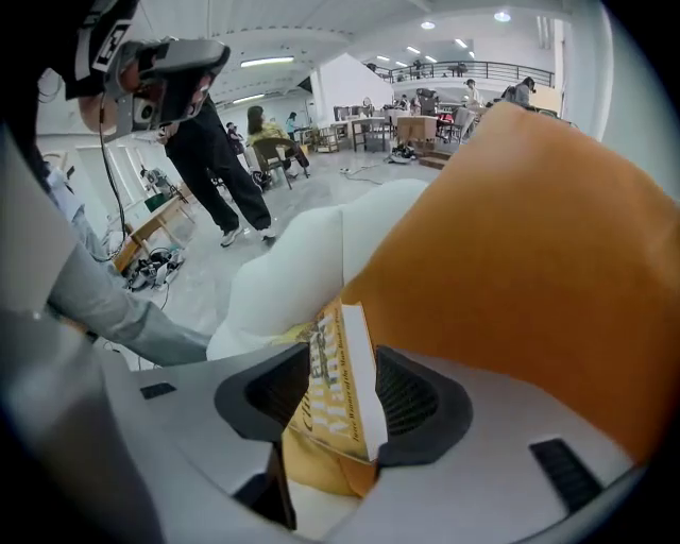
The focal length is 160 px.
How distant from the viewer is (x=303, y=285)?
327 millimetres

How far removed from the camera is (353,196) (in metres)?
1.432

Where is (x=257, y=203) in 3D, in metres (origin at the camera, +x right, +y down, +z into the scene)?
(-0.583, -0.440, 1.006)

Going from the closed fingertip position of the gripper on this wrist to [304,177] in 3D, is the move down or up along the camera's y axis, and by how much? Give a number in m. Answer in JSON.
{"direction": "up", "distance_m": 1.320}

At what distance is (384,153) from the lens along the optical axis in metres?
2.860

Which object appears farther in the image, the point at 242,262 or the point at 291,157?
the point at 291,157

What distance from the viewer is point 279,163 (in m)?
1.661

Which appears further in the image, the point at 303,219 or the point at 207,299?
the point at 207,299

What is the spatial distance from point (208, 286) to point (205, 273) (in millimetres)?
164

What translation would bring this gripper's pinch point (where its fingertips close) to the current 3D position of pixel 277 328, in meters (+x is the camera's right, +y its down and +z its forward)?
(-0.130, 0.079, 0.214)

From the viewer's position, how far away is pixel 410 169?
75.08 inches

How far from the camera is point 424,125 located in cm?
184.6

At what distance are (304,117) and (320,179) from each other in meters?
5.202

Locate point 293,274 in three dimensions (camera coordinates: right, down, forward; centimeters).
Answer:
(-10.0, 1.6, 32.6)

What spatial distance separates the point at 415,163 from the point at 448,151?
0.626 metres

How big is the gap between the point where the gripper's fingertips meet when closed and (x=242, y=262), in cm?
104.8

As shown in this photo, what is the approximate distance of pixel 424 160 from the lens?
6.556ft

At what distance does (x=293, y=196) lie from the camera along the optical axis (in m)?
1.636

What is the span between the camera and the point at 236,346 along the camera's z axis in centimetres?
30.3

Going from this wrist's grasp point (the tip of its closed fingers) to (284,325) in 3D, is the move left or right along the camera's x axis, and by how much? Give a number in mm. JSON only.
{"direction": "left", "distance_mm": 116}

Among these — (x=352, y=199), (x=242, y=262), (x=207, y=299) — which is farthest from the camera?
(x=352, y=199)

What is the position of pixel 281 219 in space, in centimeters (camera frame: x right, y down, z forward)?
(-51.4, -40.2, 128.9)

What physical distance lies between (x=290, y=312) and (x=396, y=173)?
6.878 ft

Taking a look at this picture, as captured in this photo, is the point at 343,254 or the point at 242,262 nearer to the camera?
the point at 343,254

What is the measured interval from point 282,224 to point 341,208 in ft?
3.286

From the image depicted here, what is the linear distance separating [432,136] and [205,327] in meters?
3.526

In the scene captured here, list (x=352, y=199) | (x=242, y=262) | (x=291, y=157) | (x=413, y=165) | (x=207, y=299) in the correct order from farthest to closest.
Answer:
(x=413, y=165) > (x=291, y=157) > (x=352, y=199) > (x=242, y=262) > (x=207, y=299)
